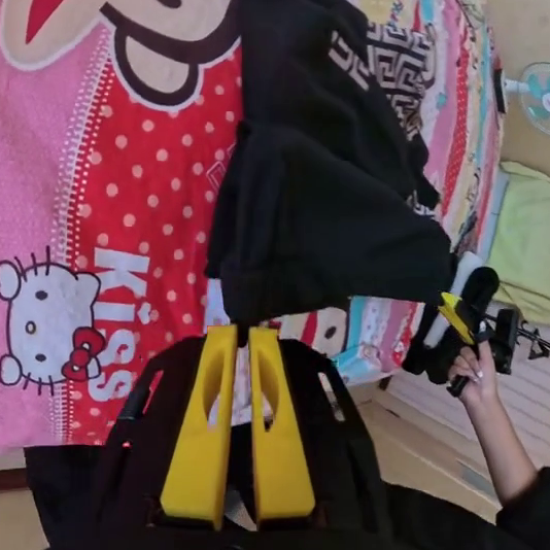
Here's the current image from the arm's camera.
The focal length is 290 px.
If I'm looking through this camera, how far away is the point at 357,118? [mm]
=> About 255 mm
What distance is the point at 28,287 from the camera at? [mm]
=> About 116 mm
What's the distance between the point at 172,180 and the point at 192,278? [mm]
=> About 66 mm
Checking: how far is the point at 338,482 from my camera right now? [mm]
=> About 59 mm
